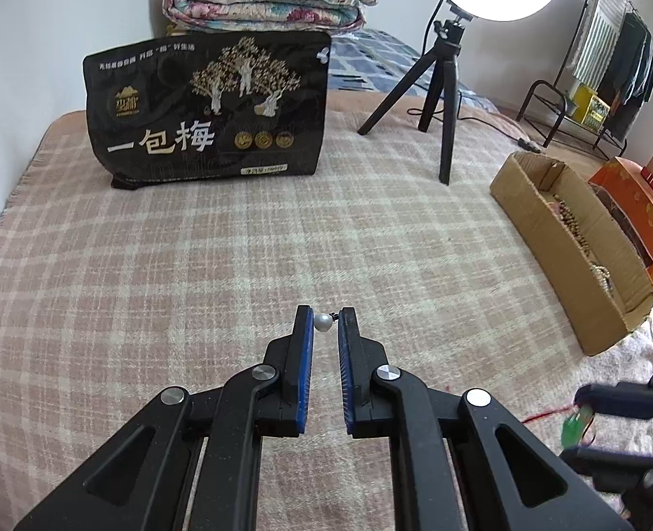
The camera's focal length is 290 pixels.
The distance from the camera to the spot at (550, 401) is 18.2 cm.
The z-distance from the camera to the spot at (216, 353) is 18.1 cm.
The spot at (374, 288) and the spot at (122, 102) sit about 27.8 cm from each other.
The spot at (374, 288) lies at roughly 23.0 cm from the camera.
